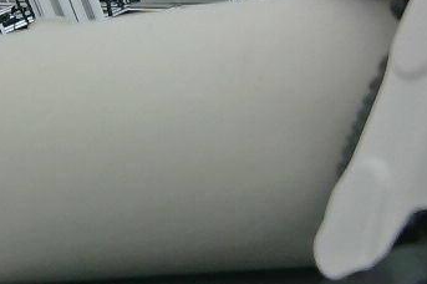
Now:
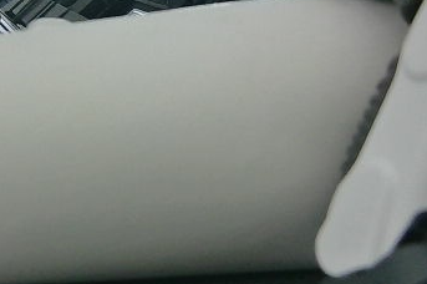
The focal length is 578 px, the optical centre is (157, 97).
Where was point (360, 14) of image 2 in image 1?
moved
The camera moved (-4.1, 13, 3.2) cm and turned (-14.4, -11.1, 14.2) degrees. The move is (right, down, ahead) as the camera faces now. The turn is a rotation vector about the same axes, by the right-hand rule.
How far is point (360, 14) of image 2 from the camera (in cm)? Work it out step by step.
Same point in image 1: it moved, so can't triangulate
Depth by eye: about 12.8 cm
